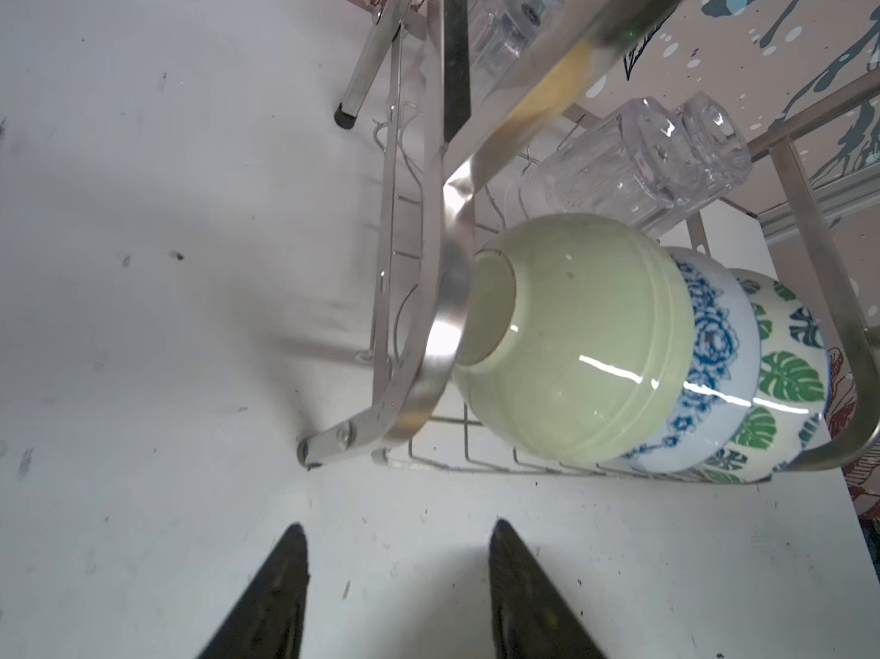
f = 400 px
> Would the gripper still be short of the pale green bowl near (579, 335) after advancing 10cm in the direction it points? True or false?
False
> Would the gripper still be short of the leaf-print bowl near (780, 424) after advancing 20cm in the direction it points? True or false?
False
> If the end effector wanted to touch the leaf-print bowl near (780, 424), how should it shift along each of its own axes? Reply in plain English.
Shift 19.1cm right, 4.8cm down and 8.9cm forward.
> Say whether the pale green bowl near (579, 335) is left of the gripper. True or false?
False
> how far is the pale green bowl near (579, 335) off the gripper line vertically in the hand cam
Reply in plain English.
Shift 1.2cm up to line up.
